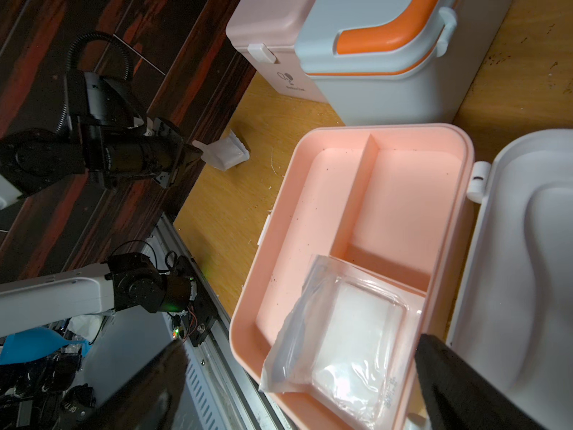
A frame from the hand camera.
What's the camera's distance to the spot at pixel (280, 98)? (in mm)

538 mm

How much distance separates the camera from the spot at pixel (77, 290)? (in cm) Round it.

37 cm

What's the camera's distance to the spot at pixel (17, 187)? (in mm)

287 mm

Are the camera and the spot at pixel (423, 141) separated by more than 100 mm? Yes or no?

yes

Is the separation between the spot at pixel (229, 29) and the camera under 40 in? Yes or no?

yes

